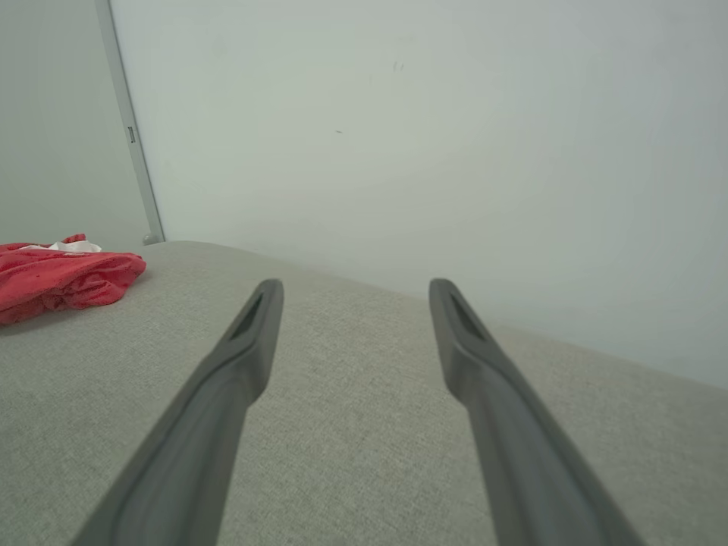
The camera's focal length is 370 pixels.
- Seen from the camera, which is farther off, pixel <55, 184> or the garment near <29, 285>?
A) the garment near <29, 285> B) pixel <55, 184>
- B)
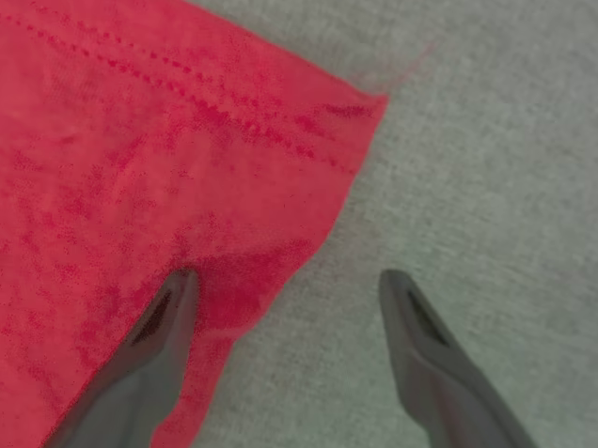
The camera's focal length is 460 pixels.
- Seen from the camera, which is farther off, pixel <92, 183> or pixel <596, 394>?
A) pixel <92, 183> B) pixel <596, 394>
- B)
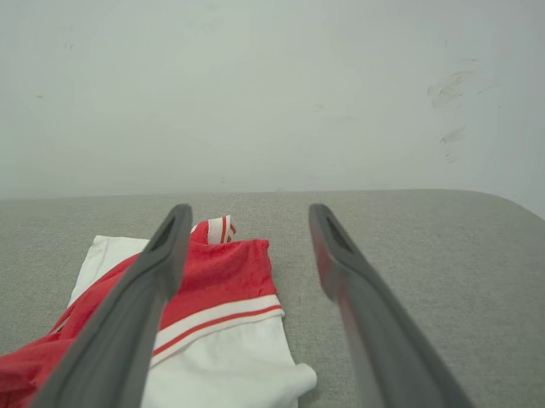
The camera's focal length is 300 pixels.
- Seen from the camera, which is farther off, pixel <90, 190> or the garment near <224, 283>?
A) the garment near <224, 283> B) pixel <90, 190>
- B)
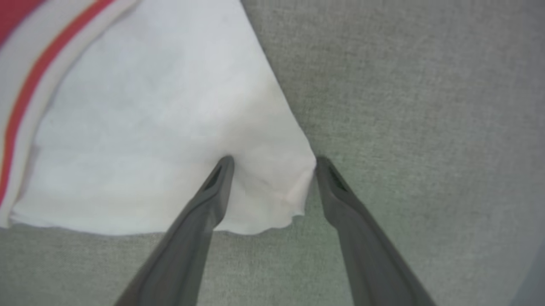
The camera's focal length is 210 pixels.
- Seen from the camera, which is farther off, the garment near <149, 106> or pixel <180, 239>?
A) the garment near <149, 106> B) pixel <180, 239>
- A)
